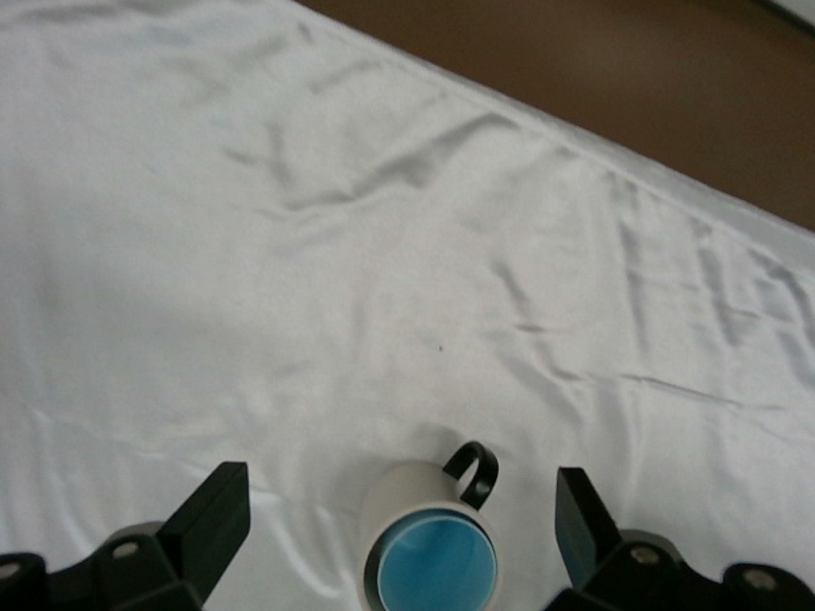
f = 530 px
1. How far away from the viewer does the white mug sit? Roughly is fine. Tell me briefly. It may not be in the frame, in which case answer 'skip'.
Close to 351 mm.
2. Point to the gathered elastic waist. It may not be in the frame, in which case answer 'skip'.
skip
